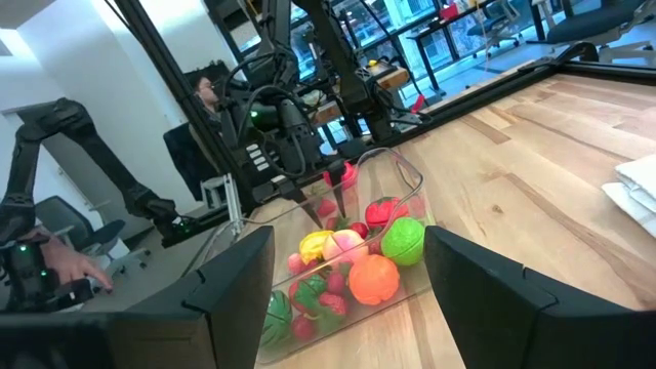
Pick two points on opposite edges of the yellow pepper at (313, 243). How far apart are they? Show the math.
Physical size ≈ 4.0 cm
Edges: (304, 263), (320, 231)
Size in pixels = √((320 - 304)² + (263 - 231)²) = 36 px
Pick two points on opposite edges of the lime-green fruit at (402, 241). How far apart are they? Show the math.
Physical size ≈ 4.4 cm
Edges: (402, 217), (402, 264)
Size in pixels = 264 - 217 = 47 px
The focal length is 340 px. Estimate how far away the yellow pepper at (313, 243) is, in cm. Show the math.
Distance from the camera = focal length · physical size / size in pixels = 340 · 4.0 / 36 = 37.8 cm
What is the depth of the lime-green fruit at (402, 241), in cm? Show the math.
Distance from the camera = focal length · physical size / size in pixels = 340 · 4.4 / 47 = 31.8 cm
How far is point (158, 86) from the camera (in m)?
3.756
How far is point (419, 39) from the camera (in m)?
3.393
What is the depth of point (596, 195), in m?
0.334
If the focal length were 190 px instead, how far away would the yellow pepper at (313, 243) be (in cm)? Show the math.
Distance from the camera = focal length · physical size / size in pixels = 190 · 4.0 / 36 = 21.1 cm
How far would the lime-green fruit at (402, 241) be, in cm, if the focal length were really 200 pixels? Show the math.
Distance from the camera = focal length · physical size / size in pixels = 200 · 4.4 / 47 = 18.7 cm
